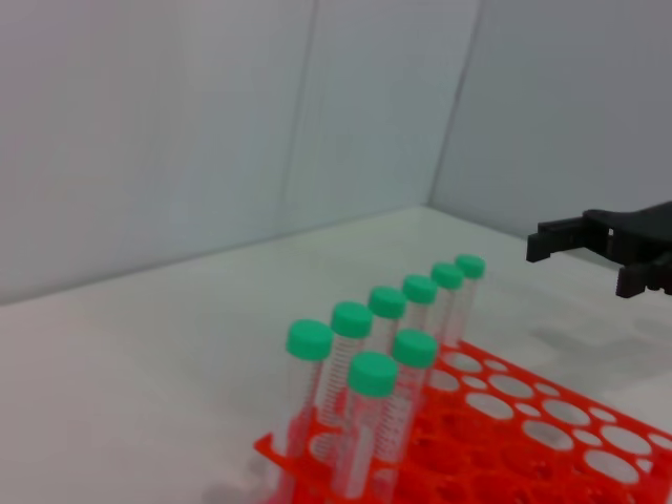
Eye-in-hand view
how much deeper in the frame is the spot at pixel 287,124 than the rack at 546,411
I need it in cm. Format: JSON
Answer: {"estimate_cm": 26.0}
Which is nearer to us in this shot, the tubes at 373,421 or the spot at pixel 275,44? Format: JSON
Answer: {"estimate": "tubes at 373,421"}
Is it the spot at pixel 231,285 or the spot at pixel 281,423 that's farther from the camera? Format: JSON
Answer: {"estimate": "spot at pixel 231,285"}
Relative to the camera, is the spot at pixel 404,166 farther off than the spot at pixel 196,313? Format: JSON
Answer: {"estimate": true}
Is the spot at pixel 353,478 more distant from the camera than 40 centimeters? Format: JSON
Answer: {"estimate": false}
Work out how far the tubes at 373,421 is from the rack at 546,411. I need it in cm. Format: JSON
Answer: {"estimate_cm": 18.6}
